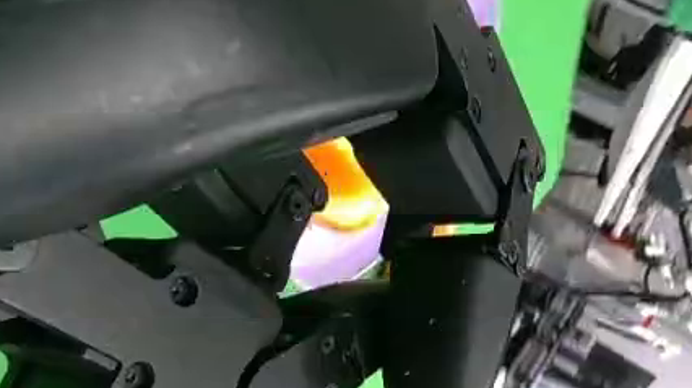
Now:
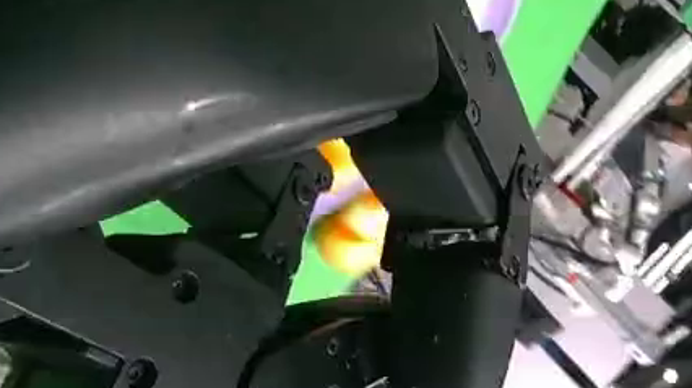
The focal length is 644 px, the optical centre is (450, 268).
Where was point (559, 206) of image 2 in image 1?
[611, 256]
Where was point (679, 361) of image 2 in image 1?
out of view
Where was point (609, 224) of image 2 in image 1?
[667, 261]
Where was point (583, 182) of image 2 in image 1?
[627, 228]
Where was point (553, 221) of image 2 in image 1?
[609, 271]
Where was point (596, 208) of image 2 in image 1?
[649, 249]
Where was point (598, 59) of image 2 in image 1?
[601, 93]
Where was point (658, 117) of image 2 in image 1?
[681, 143]
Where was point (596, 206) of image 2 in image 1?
[648, 247]
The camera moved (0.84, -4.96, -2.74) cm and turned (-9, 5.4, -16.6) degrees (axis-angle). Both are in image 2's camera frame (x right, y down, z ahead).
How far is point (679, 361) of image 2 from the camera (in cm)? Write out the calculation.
Same point in image 1: out of view, so can't triangulate
Depth by eye ≈ 576.5 cm
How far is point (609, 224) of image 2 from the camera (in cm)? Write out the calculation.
Same point in image 1: (667, 261)
Lens distortion: small
Without the rotation = (667, 261) rotated by (9, -5.4, 16.6) degrees = (611, 215)
Shift in y = 215 − 224 = -9 px, too small to triangulate
Depth by eye ≈ 291.2 cm
